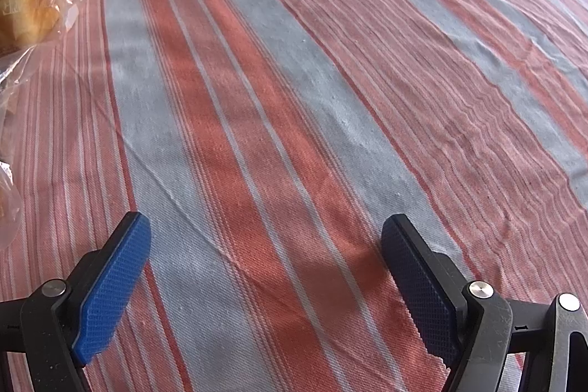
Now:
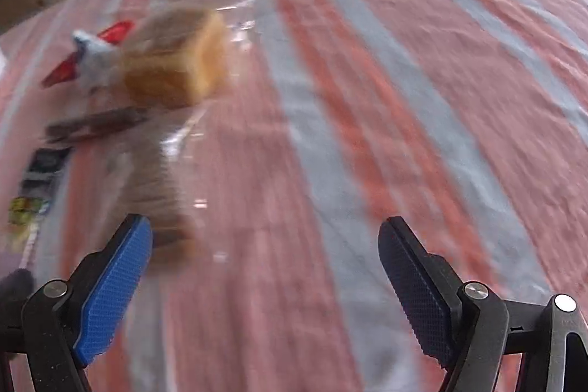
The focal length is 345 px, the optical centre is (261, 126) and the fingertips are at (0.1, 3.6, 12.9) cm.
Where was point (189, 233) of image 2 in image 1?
out of view
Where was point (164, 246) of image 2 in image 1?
out of view
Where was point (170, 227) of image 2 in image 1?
out of view
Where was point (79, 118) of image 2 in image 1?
out of view
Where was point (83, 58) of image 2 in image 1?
out of view
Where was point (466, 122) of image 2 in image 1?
[328, 50]
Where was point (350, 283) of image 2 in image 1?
[169, 244]
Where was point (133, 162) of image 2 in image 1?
out of view
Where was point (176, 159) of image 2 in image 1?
out of view
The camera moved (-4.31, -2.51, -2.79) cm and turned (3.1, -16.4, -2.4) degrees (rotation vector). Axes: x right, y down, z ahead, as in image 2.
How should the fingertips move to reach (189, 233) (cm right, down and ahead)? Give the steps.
Same point in image 1: out of view, so can't triangulate
Estimated depth ≈ 16.3 cm
Right of the camera ≈ -3.6 cm
Down from the camera ≈ 5.3 cm
Offset = (right, down, depth) - fingertips = (-3.6, 5.3, 16.3) - (0.1, 3.6, 12.9) = (-3.7, 1.7, 3.4) cm
Is that point where the fingertips would close? no
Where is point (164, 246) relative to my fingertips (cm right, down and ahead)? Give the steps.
Same point in image 1: out of view, so can't triangulate
Estimated depth ≈ 16.0 cm
Right of the camera ≈ -4.9 cm
Down from the camera ≈ 6.0 cm
Offset = (right, down, depth) - fingertips = (-4.9, 6.0, 16.0) - (0.1, 3.6, 12.9) = (-5.0, 2.4, 3.1) cm
Is that point where the fingertips would close? no
